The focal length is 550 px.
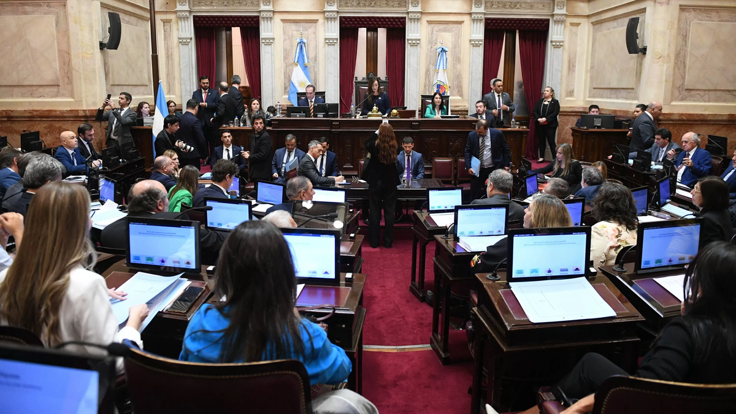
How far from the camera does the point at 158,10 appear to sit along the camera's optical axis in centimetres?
1201

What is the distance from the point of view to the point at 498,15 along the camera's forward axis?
12.1 meters

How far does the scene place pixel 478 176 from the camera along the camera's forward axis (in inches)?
299

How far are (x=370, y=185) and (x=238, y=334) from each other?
4.86 m

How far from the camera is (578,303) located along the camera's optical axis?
2.68 m

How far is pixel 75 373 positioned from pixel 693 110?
1080 cm

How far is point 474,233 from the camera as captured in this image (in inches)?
165

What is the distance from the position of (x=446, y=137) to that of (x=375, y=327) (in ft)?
18.4

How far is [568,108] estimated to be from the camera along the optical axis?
40.6 feet

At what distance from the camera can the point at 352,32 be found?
1227cm

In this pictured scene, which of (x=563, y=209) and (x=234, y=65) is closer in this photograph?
(x=563, y=209)

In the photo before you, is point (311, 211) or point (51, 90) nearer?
point (311, 211)

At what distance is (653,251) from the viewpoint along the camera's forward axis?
3.09 m

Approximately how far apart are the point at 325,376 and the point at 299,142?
7.73m

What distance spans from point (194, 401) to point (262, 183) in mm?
3976

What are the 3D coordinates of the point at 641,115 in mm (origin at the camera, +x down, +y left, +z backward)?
(-1454, -4327, -8703)

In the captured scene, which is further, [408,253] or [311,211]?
[408,253]

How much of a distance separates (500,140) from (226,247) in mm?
6547

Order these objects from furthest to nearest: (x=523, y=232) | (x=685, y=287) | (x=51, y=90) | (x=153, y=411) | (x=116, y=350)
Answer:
(x=51, y=90)
(x=523, y=232)
(x=685, y=287)
(x=153, y=411)
(x=116, y=350)

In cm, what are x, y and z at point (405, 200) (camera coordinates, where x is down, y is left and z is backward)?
(-8, -49, -711)

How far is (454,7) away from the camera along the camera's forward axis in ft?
39.4

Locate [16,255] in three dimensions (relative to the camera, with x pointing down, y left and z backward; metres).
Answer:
(0.17, 1.22, -1.91)

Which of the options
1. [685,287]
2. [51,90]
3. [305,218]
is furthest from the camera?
[51,90]
